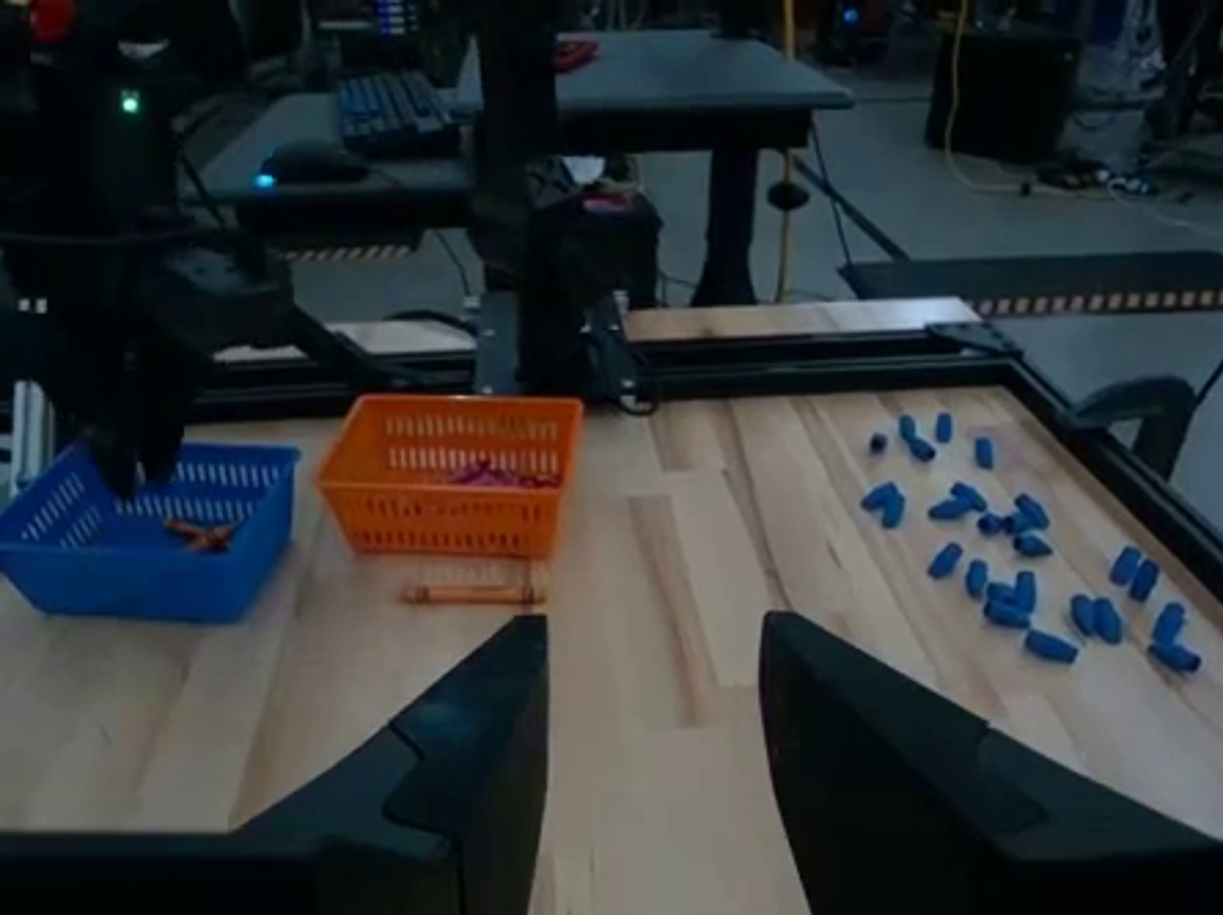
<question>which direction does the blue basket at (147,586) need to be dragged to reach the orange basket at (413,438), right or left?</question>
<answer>right</answer>
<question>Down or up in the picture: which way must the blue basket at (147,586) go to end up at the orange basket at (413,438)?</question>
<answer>up</answer>
